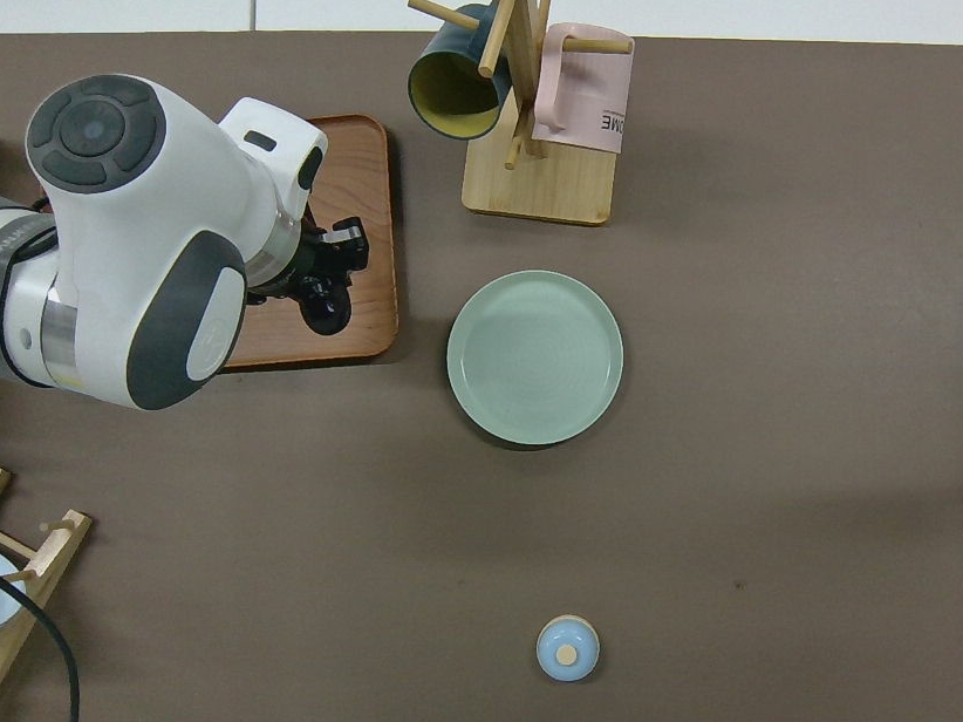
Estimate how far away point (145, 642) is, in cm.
81.8
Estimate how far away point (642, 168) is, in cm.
87.7
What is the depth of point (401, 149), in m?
0.877
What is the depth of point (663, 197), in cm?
87.7
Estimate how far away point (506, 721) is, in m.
0.820
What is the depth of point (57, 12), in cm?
89.0
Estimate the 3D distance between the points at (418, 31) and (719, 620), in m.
0.718
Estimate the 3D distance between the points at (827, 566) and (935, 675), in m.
0.156
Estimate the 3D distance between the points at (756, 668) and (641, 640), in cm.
12.3
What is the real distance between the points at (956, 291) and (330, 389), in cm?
68.2
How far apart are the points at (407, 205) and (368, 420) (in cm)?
23.8
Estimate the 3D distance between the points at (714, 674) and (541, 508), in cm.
24.9
